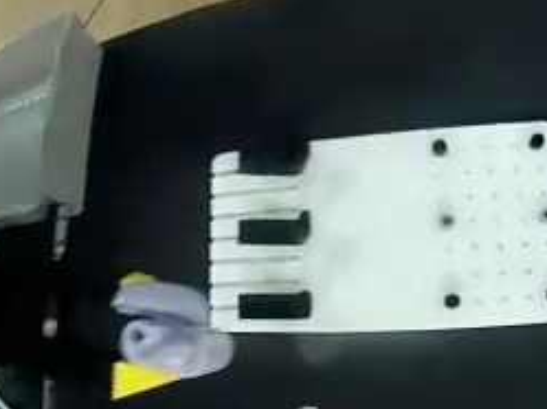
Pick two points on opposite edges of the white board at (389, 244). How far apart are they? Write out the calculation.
Actual span: about 15.6 cm
Edge pixels: (382, 134), (396, 330)
Span in pixels = sqrt((396 - 382)^2 + (330 - 134)^2) = 196 px
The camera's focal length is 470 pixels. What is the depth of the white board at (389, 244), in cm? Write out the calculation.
Distance = focal length * actual span / span in pixels = 470 * 15.6 / 196 = 37.4 cm
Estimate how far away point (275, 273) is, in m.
0.377
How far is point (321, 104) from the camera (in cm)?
39.3
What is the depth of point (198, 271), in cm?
40.2
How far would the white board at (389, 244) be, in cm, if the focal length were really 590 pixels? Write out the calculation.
Distance = focal length * actual span / span in pixels = 590 * 15.6 / 196 = 47.0 cm
